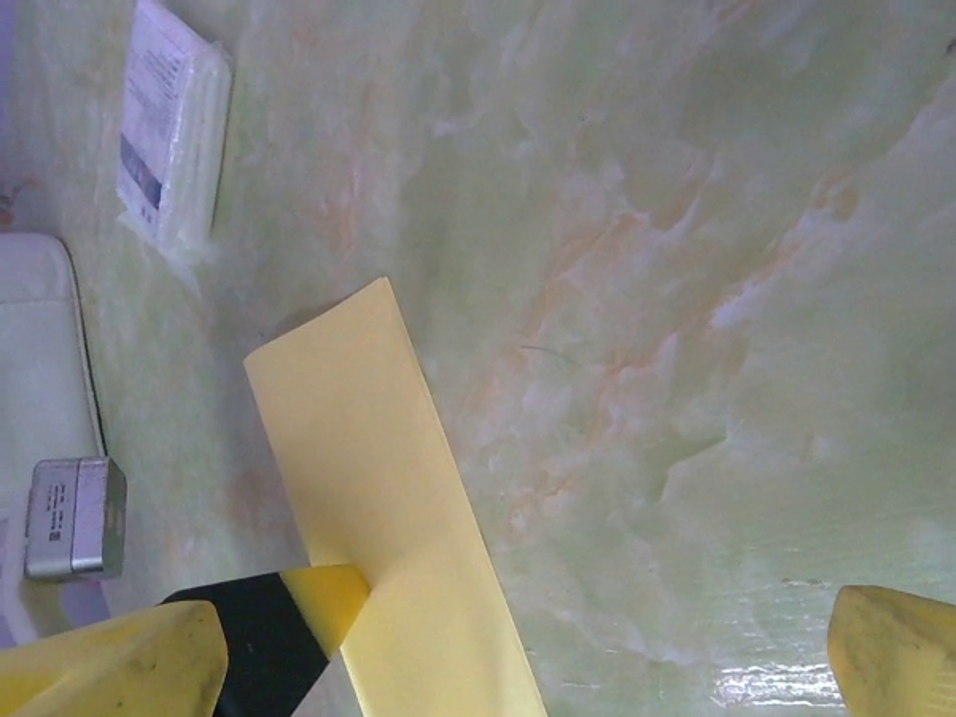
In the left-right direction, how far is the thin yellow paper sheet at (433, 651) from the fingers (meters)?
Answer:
0.034 left
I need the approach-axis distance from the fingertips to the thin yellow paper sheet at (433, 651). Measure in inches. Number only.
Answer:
4.4
